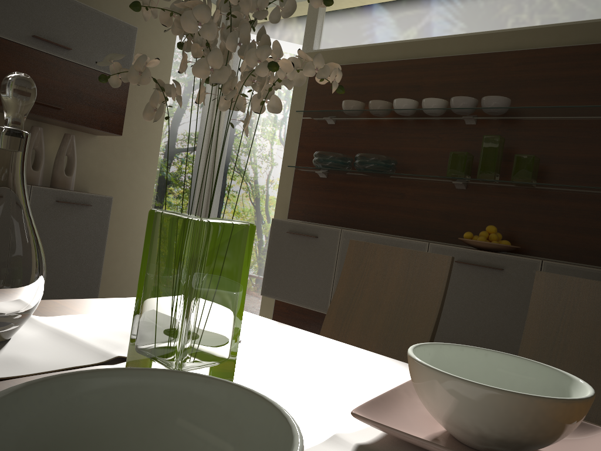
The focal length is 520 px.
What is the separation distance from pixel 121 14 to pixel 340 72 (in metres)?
3.78

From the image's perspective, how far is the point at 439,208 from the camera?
3348 millimetres

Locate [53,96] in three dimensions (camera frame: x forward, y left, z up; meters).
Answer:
(3.33, 1.58, 0.82)

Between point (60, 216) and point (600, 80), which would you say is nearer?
point (600, 80)

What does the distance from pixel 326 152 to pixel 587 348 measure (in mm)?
2514

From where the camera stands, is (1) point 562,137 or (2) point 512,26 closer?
(1) point 562,137

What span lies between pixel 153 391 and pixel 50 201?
3.31 metres

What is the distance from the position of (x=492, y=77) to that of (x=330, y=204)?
4.56 ft

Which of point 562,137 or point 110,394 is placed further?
point 562,137

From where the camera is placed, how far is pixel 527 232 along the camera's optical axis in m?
3.00

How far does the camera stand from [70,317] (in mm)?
1038

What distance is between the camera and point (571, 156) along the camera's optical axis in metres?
2.89

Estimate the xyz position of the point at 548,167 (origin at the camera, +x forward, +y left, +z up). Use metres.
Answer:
(2.96, -1.41, 0.33)

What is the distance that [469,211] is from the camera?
322cm

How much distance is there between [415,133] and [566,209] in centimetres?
107

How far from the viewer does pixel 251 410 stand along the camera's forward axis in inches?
17.5

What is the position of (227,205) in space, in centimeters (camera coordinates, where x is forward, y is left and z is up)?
(480, 67, 19)

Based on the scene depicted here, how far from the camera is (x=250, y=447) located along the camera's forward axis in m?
0.43

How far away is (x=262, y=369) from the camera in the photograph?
2.97ft

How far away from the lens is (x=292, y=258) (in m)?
3.62

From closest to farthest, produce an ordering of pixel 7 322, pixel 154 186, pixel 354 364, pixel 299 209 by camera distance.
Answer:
pixel 7 322 → pixel 354 364 → pixel 299 209 → pixel 154 186

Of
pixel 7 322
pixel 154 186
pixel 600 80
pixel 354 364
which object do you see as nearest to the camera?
pixel 7 322

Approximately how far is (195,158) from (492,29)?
2746 mm
